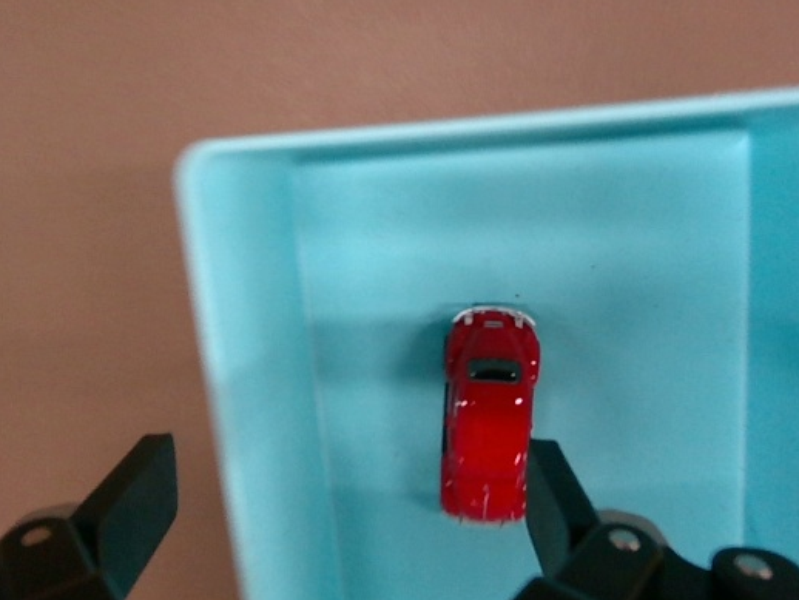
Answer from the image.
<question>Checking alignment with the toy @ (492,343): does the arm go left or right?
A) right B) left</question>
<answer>A</answer>
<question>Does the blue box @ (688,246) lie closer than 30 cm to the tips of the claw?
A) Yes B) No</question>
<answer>A</answer>
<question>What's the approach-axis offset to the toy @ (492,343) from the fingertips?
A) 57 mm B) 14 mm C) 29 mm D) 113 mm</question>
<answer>D</answer>
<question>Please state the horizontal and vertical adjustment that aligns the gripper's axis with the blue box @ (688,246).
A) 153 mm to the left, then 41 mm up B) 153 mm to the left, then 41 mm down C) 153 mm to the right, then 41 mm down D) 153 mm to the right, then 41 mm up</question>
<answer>D</answer>
